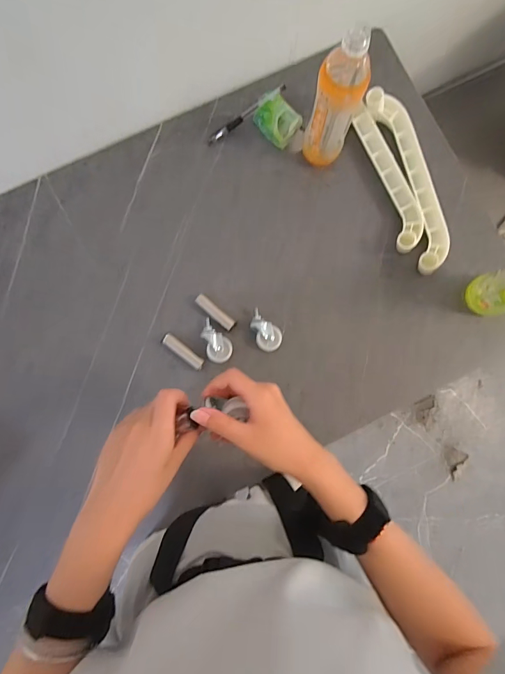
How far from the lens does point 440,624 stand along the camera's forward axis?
30.5cm

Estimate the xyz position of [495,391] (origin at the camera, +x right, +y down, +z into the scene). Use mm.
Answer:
(851, 191, 1274)

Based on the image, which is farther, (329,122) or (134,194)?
(134,194)

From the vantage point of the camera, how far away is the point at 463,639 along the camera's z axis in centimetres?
29.6

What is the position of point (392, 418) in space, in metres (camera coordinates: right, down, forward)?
(0.491, 0.287, 1.281)

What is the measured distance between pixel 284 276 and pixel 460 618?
18.00 inches

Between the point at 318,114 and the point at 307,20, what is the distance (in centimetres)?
20.3

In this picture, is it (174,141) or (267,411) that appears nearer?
(267,411)

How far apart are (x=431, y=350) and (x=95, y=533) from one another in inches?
20.38

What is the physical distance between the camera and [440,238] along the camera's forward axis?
1.876ft

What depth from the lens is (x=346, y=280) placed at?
0.590 m

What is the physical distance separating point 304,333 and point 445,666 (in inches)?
15.77

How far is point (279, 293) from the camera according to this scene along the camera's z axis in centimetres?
59.0

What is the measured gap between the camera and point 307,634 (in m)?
0.211

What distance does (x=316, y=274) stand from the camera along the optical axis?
0.591 meters

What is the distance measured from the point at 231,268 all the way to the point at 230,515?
362 millimetres

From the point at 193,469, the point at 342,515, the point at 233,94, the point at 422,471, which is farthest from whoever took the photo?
the point at 422,471

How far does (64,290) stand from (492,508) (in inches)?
57.84

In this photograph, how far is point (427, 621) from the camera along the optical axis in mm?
309

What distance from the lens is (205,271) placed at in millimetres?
592

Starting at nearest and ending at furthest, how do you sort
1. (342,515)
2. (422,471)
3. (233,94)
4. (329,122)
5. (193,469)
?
1. (342,515)
2. (329,122)
3. (193,469)
4. (233,94)
5. (422,471)

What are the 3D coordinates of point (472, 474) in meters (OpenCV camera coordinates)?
(0.772, 0.482, 1.280)

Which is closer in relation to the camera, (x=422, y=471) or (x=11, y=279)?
(x=11, y=279)
